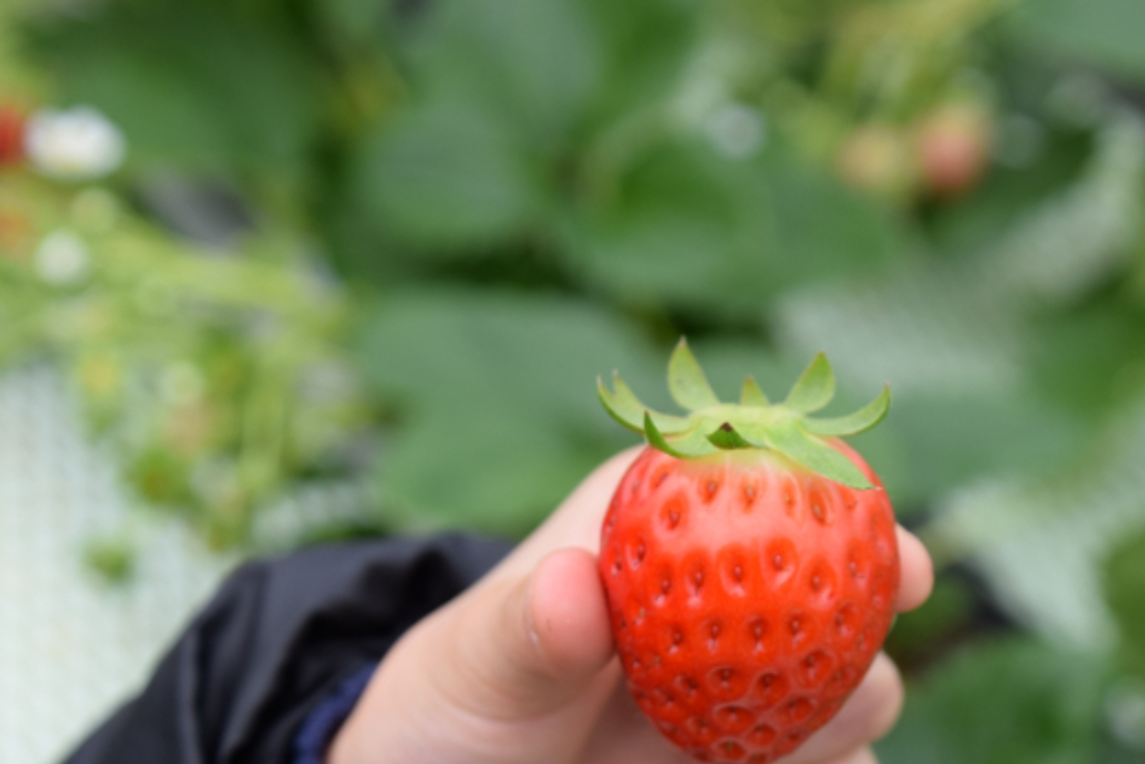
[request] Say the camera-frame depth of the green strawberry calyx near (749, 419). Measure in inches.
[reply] 10.5 in
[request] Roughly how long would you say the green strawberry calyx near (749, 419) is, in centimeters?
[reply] 3.6 cm
